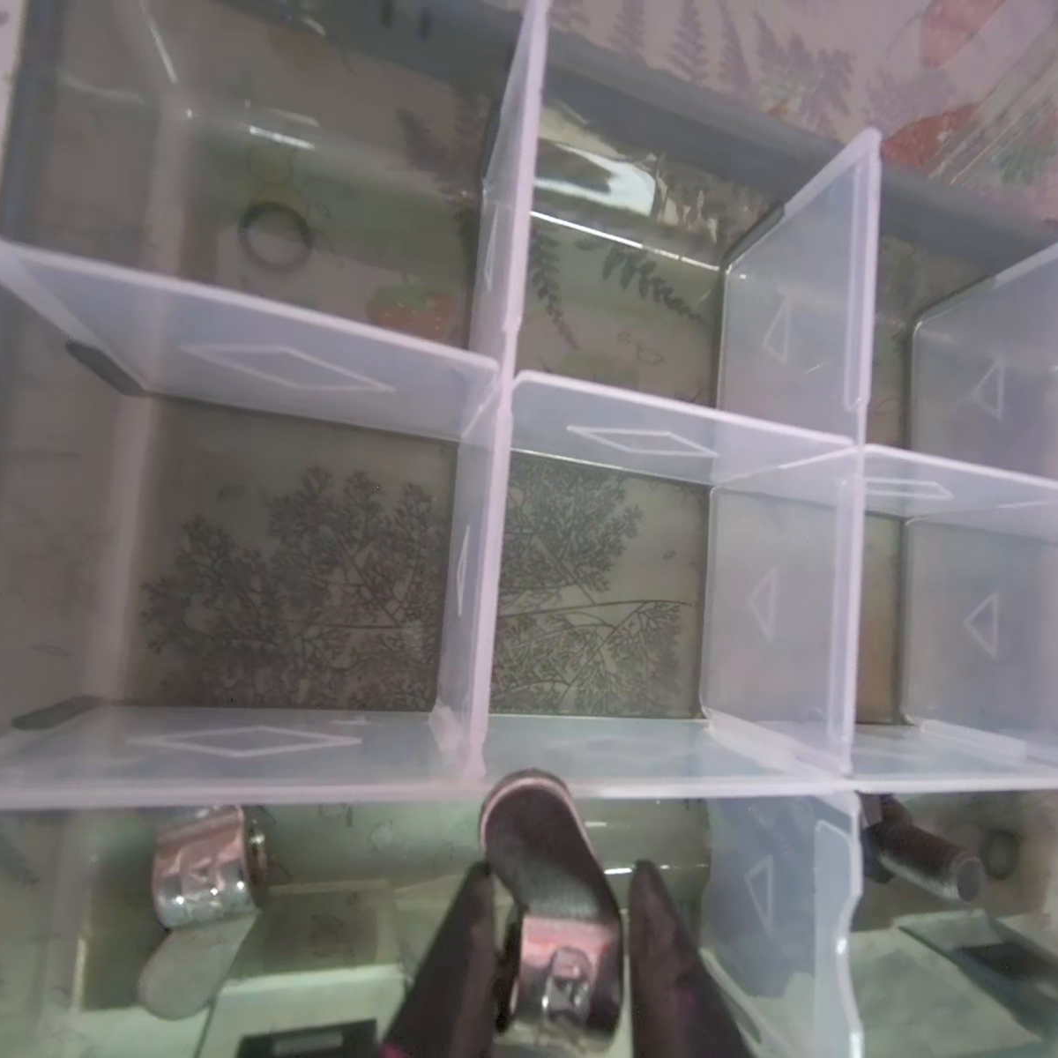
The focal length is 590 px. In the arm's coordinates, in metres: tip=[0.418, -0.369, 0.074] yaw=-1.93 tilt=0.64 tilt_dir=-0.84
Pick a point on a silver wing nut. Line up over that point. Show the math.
Silver wing nut: pixel (548, 915)
Where the gripper would land: (572, 883)
Error right in the image ≈ -0.006 m
Error up in the image ≈ -0.001 m
Image right, in the arm's axes = (cos(yaw), sin(yaw)) = (cos(-1.93), sin(-1.93)) = (-0.352, -0.936)
Image up, in the arm's axes = (-sin(yaw), cos(yaw)) = (0.936, -0.352)
Move = error right × image right + error up × image up = -0.006 × (-0.352, -0.936) + (-0.001) × (0.936, -0.352) = (0.001, 0.006) m
Target = tip + move = (0.418, -0.369) + (0.001, 0.006) = (0.419, -0.363) m
Distance to move = √(0.001² + 0.006²) = 0.006 m
Lined up to begin with (within 0.02 m)? 0.006 < 0.02, so yes
